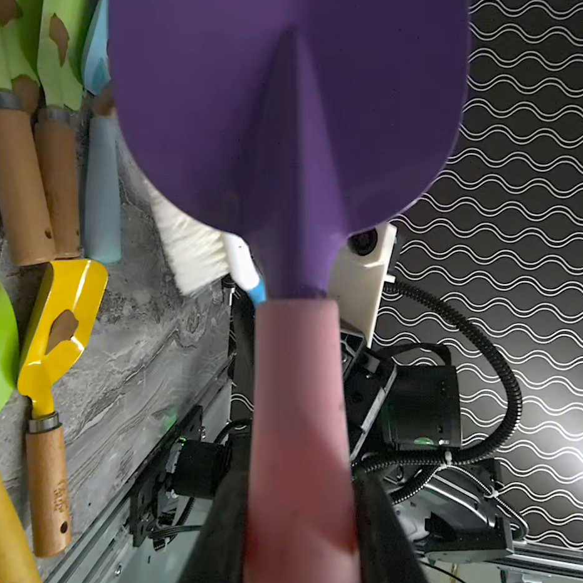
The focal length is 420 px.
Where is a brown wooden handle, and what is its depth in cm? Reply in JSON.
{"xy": [54, 131], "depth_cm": 26.4}
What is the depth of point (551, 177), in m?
0.746
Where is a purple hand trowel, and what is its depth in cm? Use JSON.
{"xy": [288, 19], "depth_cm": 9.7}
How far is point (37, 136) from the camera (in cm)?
26.3
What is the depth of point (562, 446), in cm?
80.6
